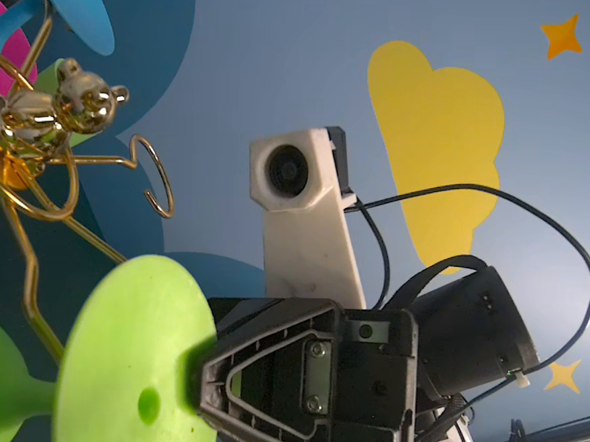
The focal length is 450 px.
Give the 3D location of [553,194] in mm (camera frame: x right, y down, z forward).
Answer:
(390, -27, 784)

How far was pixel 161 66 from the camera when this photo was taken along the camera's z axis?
799 millimetres

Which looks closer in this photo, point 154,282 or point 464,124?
point 154,282

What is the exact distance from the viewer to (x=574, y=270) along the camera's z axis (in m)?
0.79

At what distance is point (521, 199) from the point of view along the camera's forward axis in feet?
2.57

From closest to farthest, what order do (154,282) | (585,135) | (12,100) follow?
1. (154,282)
2. (12,100)
3. (585,135)

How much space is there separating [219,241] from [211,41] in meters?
0.31

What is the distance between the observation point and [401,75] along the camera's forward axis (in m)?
0.78

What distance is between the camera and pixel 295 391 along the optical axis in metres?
0.18

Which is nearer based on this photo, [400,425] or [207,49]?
[400,425]

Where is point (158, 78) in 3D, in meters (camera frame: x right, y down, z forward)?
(-0.242, -0.223, 0.801)

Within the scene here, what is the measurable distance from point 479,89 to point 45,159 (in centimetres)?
71.9

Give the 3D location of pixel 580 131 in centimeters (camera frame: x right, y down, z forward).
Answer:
(41.2, -11.3, 77.4)

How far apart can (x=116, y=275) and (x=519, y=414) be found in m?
0.90

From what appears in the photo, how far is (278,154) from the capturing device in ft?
0.68

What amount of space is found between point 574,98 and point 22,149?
79.5 cm

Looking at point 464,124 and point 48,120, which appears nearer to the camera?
point 48,120

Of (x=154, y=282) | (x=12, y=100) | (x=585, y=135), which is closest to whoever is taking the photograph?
(x=154, y=282)

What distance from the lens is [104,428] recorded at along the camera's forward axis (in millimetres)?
89

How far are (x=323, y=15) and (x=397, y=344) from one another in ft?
2.20

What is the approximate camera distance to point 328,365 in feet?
0.60

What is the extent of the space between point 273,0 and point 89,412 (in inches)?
30.63

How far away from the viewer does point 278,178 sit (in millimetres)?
207
